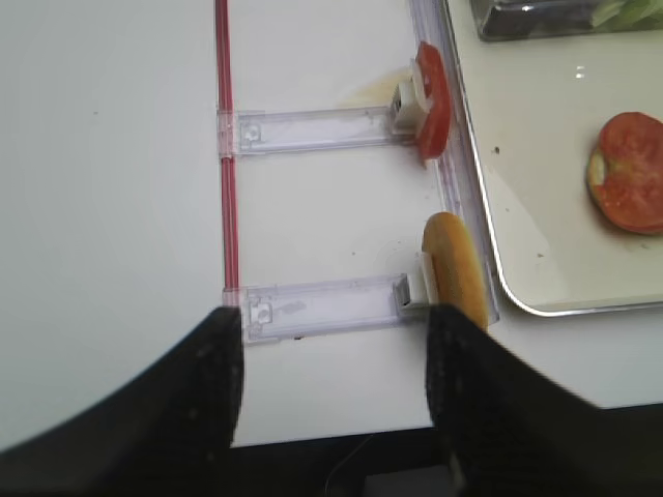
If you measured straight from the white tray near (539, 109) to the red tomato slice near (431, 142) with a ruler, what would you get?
4.7 in.
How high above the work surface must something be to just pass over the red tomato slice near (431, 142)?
2.3 in.
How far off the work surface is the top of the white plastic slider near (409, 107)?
2.0 in.
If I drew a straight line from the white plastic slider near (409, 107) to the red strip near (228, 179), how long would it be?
5.7 in.
